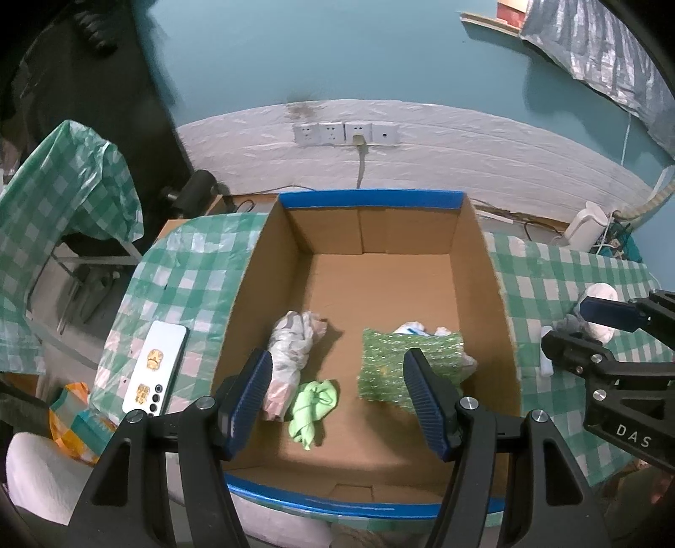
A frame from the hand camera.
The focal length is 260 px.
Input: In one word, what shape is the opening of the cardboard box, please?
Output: Rectangular
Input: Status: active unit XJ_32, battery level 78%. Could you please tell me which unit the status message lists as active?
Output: XJ_32
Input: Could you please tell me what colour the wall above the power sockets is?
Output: Light blue
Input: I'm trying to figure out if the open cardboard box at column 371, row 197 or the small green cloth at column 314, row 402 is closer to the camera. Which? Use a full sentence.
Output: For the open cardboard box at column 371, row 197 versus the small green cloth at column 314, row 402, closer to the camera is the small green cloth.
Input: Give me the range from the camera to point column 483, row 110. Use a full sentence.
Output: Seen from the camera, point column 483, row 110 lies at a depth of 21.7 inches.
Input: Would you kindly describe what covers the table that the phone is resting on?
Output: The table is covered with a green and white checked tablecloth.
